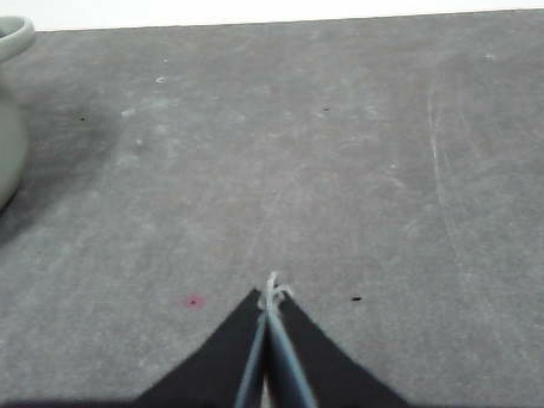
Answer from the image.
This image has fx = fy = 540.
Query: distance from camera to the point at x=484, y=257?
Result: 0.315 m
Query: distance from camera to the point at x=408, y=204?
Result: 0.362 m
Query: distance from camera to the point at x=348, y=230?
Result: 0.341 m
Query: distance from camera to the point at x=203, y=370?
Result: 0.088 m
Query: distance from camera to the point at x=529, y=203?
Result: 0.355 m
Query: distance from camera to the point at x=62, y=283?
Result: 0.312 m
